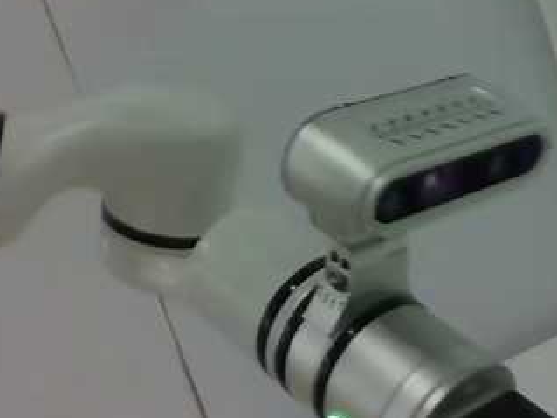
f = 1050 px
please estimate depth for pixel 79,303
Report lengths in cm. 81.7 cm.
How far does pixel 82,278 sit from pixel 549,366? Report lengths in cm. Looks like 37.1 cm.
Say the depth of pixel 383,53. Report lengths in cm. 87.6 cm.
Does pixel 390,287 lie farther from the camera than pixel 161,4? (Y/N) N
What's the distance from my viewpoint to pixel 82,278? Report lengths in cm. About 81.7 cm from the camera.
